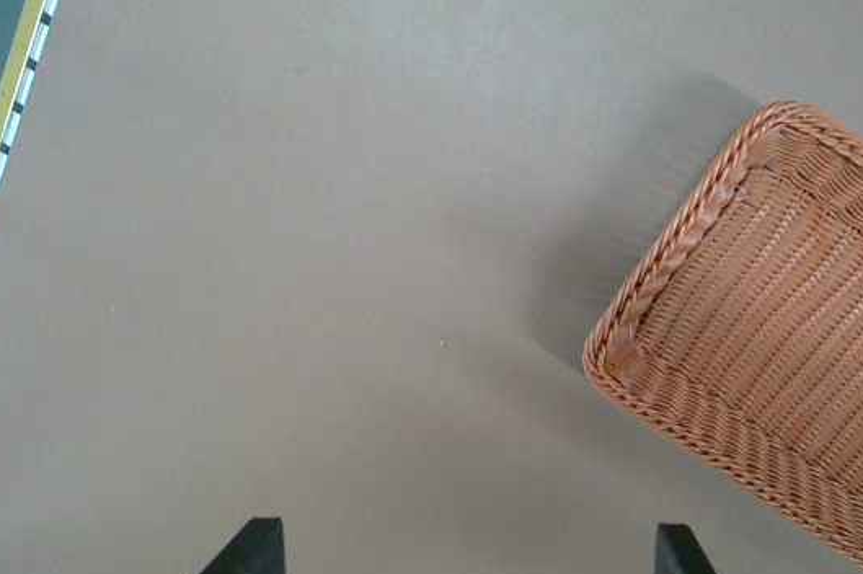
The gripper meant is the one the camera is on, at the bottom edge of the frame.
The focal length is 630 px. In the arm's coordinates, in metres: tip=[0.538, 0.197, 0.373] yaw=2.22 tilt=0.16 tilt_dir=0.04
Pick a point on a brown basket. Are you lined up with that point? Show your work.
Brown basket: at (819, 328)
Spot straight below the gripper: (540, 294)
Offset right in the image ≈ 0.226 m
Offset up in the image ≈ -0.027 m
Image right, in the arm's axes = (cos(yaw), sin(yaw)) = (cos(2.22), sin(2.22)) = (-0.605, 0.797)
Image up, in the arm's axes = (-sin(yaw), cos(yaw)) = (-0.797, -0.605)
Move = offset right × image right + offset up × image up = 0.226 × (-0.605, 0.797) + (-0.027) × (-0.797, -0.605) = (-0.115, 0.196) m
New position = tip + move = (0.538, 0.197) + (-0.115, 0.196) = (0.423, 0.393) m
Length of the move = √((-0.115)² + 0.196²) = 0.227 m
Lined up (within 0.02 m)? 0.227 ≥ 0.02, so no
